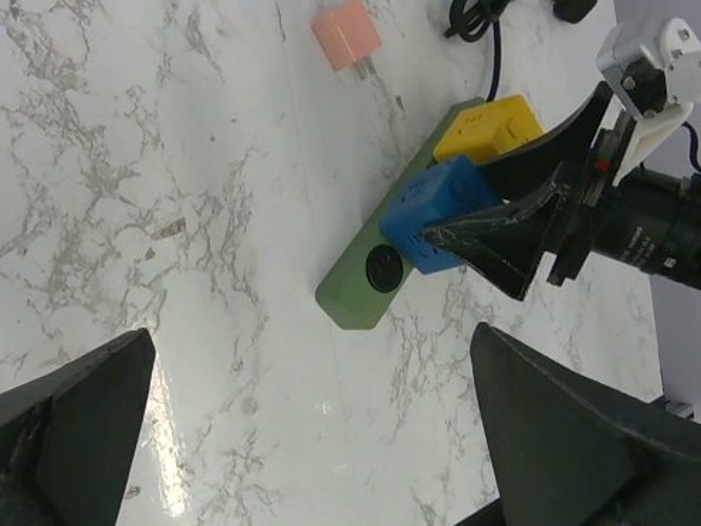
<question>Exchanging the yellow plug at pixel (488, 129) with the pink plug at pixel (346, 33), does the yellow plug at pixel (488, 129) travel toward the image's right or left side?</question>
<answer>left</answer>
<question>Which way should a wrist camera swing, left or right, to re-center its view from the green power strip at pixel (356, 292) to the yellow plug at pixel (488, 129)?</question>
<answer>right</answer>
